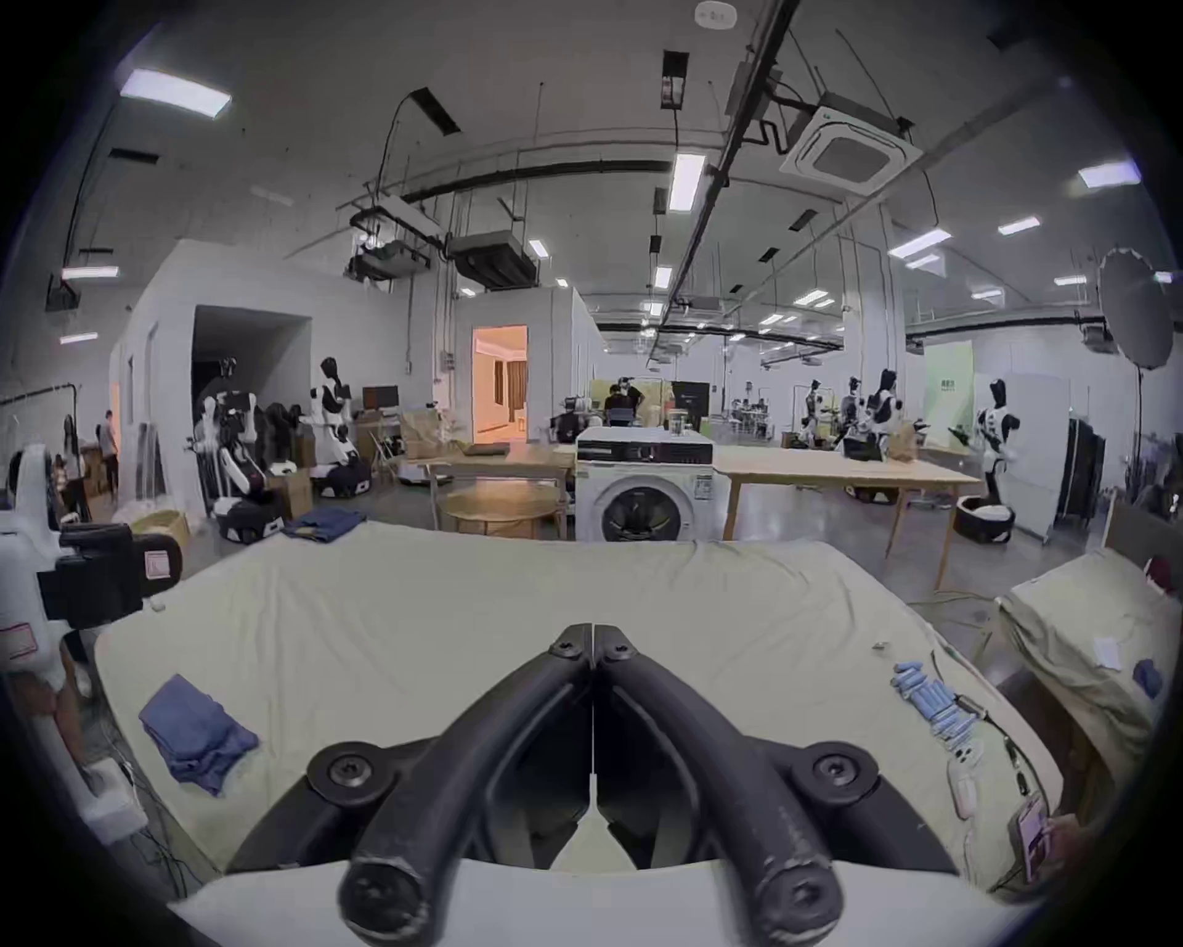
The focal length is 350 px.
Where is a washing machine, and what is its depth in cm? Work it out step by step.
Pixel: (642, 481)
Edge pixels: (575, 483), (715, 483)
Apparent span = 715 - 575 = 140 px
True span ~ 59.1 cm
Depth = focal length * true span / apparent span = 350 * 59.1 / 140 = 147.8 cm
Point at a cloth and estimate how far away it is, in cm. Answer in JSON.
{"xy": [322, 524], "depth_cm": 99.1}
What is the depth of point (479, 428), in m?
6.94
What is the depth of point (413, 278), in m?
5.21
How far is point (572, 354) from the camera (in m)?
6.19
